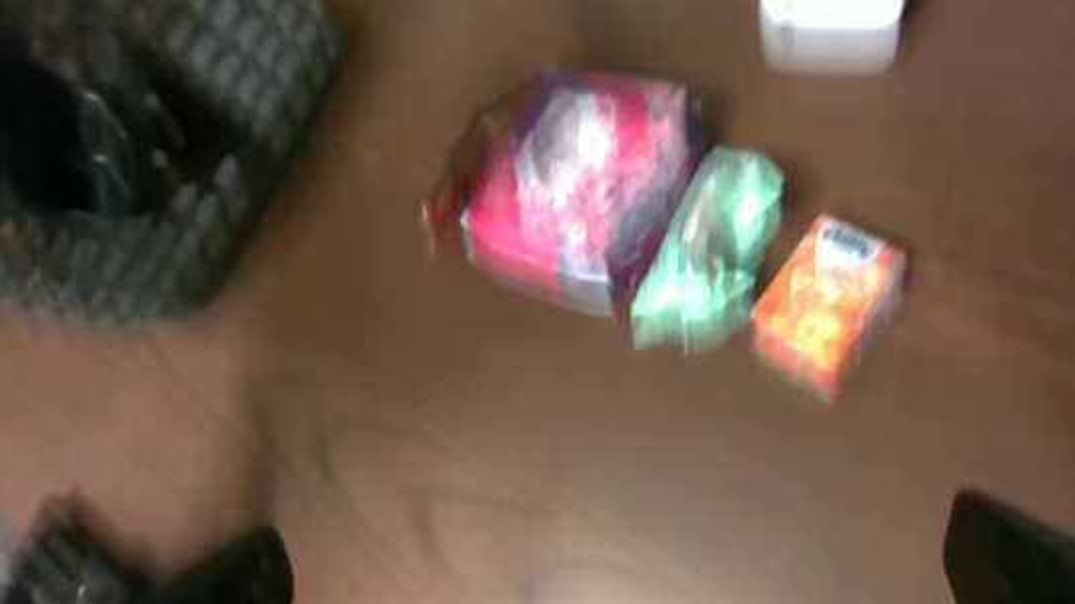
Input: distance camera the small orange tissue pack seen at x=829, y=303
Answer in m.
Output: 0.354
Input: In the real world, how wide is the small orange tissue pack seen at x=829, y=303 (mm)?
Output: 60
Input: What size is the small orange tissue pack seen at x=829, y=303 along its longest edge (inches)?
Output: 3.6
